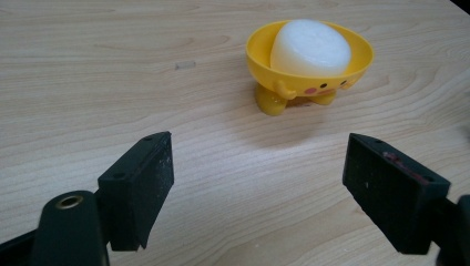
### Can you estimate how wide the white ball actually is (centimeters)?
6.3 cm

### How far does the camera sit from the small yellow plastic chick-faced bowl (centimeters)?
19.0 cm

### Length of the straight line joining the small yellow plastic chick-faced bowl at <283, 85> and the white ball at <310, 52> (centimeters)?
3.4 cm

